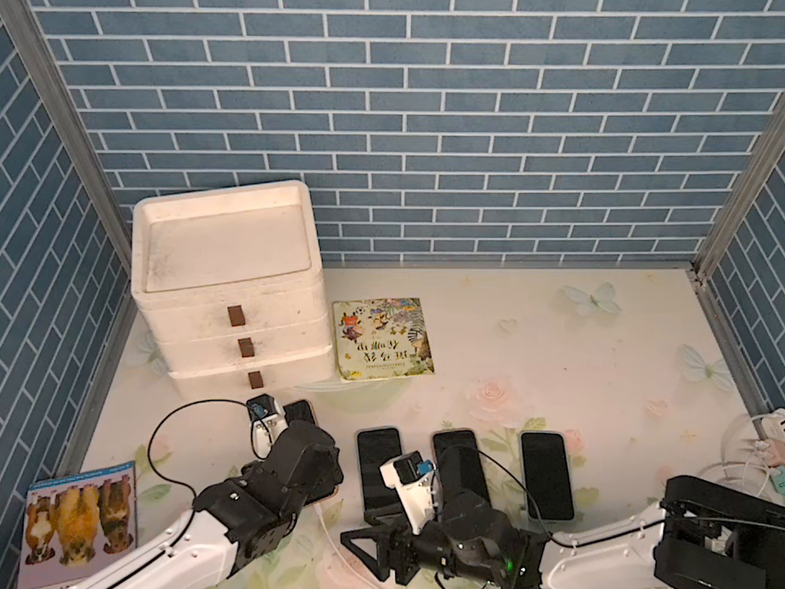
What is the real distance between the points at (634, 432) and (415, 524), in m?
0.459
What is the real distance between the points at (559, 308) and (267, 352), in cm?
57.1
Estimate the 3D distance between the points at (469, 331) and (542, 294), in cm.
18.3
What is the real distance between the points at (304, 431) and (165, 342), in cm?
36.2
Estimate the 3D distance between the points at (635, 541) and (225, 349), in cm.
65.2
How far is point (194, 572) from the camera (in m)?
0.531
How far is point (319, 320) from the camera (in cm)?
94.4
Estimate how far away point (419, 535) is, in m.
0.727
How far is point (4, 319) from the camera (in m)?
0.858
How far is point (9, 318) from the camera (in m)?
0.867
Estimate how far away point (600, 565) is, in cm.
55.8
